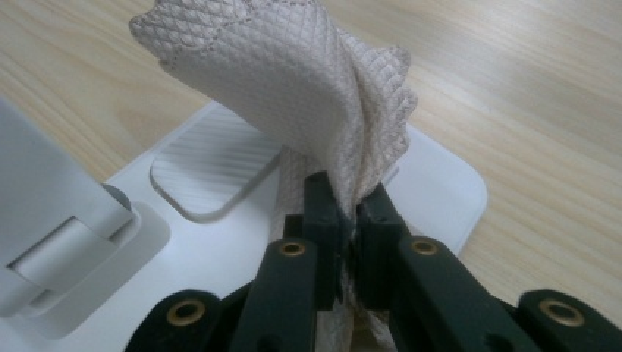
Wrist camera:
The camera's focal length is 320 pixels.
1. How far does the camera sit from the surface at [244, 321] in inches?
Approximately 2 inches.
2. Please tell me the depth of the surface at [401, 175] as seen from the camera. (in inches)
Approximately 5 inches.
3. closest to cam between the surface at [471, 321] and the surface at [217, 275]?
The surface at [471, 321].
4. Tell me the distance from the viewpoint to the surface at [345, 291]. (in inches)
Approximately 3 inches.
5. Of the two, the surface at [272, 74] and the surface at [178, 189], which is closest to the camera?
The surface at [272, 74].
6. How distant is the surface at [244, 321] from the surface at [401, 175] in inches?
Approximately 4 inches.
